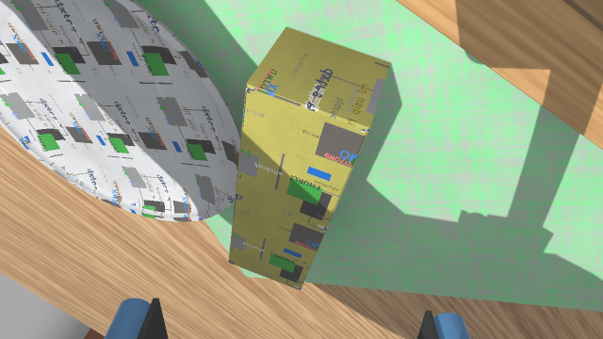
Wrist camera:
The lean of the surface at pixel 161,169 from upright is 90°.
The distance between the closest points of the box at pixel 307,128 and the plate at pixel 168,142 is 0.6 cm.
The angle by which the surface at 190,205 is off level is 27°.
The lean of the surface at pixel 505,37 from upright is 90°.
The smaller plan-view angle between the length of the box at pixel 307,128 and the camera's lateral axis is 79°.
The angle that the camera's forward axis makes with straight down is 49°.
